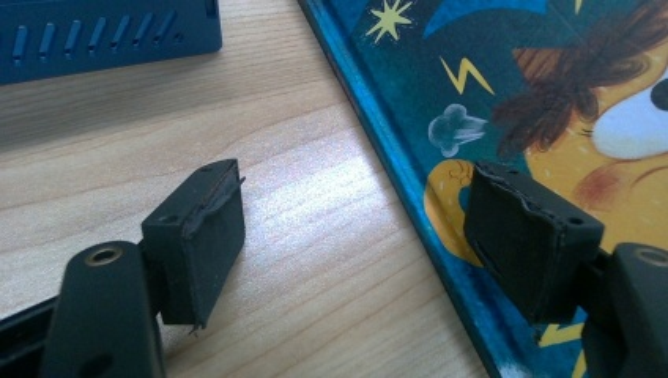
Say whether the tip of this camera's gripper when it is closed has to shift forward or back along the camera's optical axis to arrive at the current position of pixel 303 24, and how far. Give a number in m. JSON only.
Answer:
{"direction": "forward", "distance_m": 0.031}

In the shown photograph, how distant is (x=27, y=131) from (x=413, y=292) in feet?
0.426

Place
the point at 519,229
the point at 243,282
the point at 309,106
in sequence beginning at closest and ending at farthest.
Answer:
1. the point at 519,229
2. the point at 243,282
3. the point at 309,106

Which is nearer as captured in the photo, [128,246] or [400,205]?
[128,246]

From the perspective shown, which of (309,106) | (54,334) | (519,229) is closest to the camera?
(54,334)

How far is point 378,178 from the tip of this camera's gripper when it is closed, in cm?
1.3

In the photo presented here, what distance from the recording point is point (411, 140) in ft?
0.390

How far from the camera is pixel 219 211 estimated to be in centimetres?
7.8

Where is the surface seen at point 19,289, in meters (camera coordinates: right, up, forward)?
(-0.082, -0.026, 0.089)

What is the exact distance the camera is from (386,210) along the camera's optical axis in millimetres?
118

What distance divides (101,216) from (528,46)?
0.141m

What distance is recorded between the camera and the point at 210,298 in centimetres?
7.4

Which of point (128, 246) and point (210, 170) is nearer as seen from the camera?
point (128, 246)

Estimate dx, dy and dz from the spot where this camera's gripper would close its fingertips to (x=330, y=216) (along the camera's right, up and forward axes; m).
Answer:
(-0.011, -0.007, 0.001)

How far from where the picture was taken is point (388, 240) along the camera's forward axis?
0.373 feet

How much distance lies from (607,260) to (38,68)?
16.1 cm

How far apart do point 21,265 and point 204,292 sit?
0.196 feet

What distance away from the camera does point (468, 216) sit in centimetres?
9.8

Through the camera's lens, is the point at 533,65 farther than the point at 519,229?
Yes

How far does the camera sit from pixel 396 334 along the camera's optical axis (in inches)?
4.04

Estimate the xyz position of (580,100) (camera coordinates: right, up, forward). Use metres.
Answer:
(0.073, 0.026, 0.101)

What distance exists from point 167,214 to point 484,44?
0.360 feet

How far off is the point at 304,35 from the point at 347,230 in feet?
0.274

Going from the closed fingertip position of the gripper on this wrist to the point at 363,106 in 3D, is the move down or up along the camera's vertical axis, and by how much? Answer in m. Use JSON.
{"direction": "up", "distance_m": 0.033}

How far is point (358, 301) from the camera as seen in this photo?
10.4cm

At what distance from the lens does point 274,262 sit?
10.4 centimetres

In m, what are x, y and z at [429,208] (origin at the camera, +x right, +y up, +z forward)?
(0.033, -0.007, 0.119)
